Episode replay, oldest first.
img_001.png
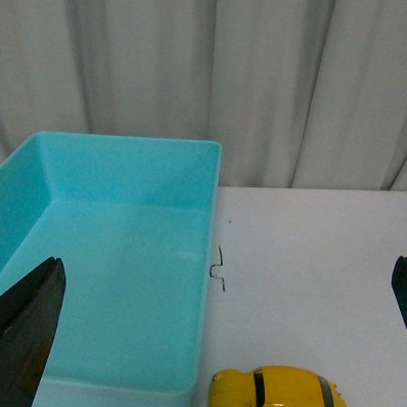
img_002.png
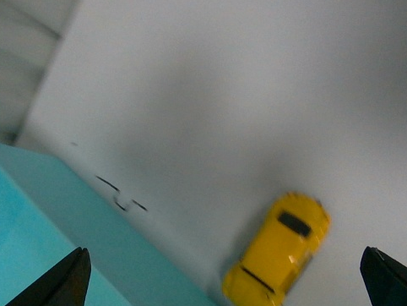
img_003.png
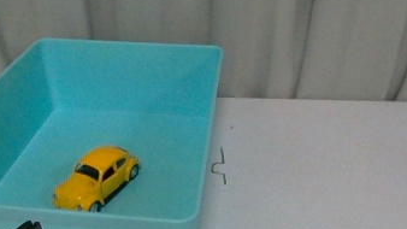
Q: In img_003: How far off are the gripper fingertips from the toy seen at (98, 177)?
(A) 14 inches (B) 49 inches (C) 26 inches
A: A
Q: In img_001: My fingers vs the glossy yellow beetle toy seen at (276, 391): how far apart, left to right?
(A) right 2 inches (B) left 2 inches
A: A
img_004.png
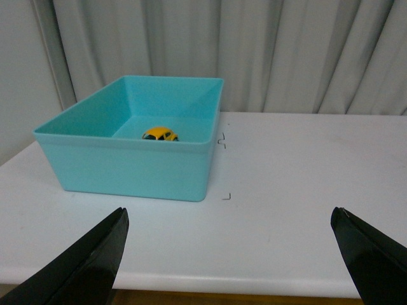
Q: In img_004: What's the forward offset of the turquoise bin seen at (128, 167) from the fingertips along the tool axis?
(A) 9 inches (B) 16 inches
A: A
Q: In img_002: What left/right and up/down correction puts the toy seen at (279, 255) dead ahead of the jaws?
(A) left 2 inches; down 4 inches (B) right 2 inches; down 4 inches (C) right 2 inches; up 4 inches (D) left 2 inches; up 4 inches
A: B
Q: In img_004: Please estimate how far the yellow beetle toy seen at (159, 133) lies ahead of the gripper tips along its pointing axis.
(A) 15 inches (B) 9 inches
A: A
